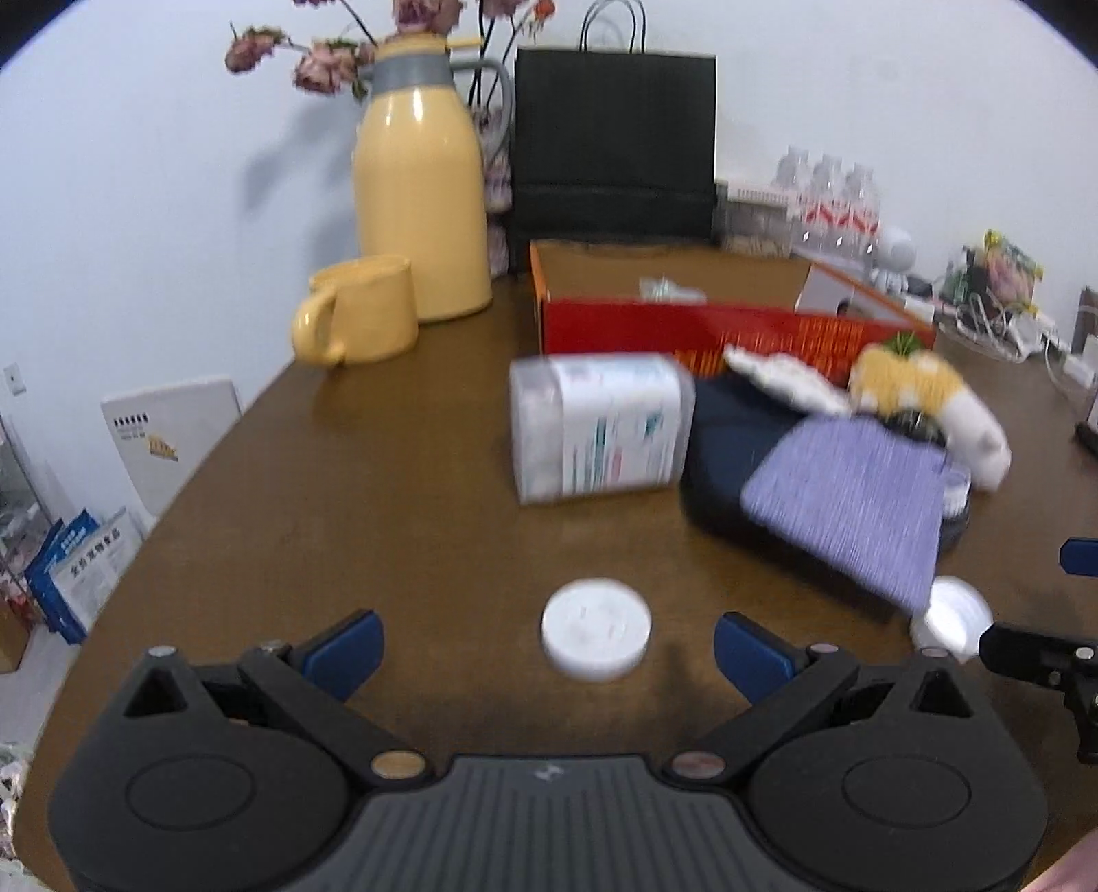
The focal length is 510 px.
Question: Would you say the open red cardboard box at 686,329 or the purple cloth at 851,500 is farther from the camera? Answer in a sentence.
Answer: For the open red cardboard box at 686,329 versus the purple cloth at 851,500, the deeper object is the open red cardboard box.

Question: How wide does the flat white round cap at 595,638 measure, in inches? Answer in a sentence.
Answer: To grasp the flat white round cap at 595,638, the gripper must open about 1.6 inches.

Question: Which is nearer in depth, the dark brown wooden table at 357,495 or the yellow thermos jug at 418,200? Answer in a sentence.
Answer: The dark brown wooden table at 357,495 and the yellow thermos jug at 418,200 differ in depth, and the closer of them is the dark brown wooden table.

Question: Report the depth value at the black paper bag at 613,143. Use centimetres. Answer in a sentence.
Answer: The z-distance from the camera to the black paper bag at 613,143 is 52.5 centimetres.

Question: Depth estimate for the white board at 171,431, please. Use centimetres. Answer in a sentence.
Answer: The range from the camera to the white board at 171,431 is 86.6 centimetres.

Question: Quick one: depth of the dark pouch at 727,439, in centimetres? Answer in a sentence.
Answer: The dark pouch at 727,439 is at a depth of 25.3 centimetres.

